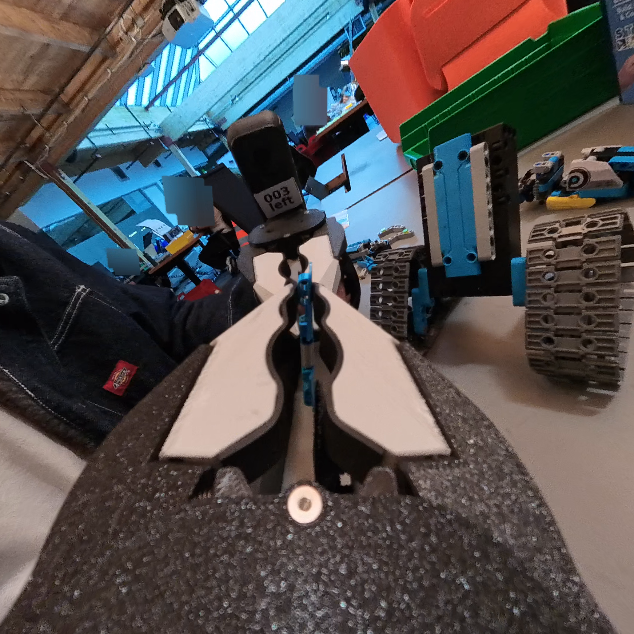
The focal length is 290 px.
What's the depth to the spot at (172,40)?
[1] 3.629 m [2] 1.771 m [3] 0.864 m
[1] 3.629 m
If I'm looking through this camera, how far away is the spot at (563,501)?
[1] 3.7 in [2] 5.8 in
[2] 5.8 in
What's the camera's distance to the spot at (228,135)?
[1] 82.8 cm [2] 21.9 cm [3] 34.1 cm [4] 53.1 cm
[2] 21.9 cm
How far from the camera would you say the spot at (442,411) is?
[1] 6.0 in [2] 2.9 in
[2] 2.9 in
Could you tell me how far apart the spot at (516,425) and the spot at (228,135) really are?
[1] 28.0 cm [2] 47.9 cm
[1] 28.0 cm
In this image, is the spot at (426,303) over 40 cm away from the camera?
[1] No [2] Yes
[1] No
